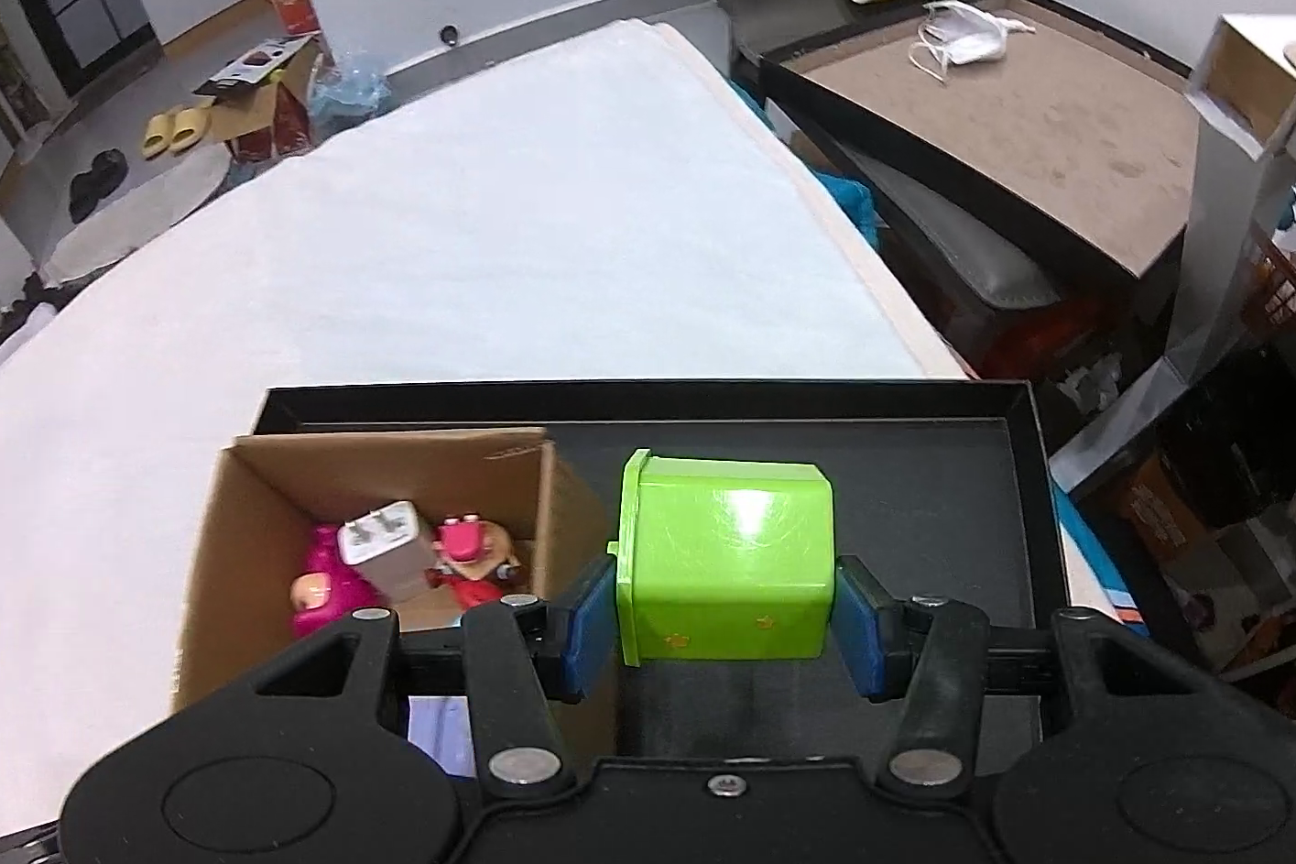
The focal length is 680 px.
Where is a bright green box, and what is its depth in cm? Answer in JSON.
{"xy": [727, 554], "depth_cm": 12.6}
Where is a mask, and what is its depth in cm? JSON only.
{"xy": [965, 39], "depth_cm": 52.4}
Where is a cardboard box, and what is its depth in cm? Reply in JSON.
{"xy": [251, 525], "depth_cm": 22.7}
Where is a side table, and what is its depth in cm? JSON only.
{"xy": [1002, 103], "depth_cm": 49.6}
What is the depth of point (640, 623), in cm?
12.6
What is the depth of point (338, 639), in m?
0.078
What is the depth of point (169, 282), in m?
0.406
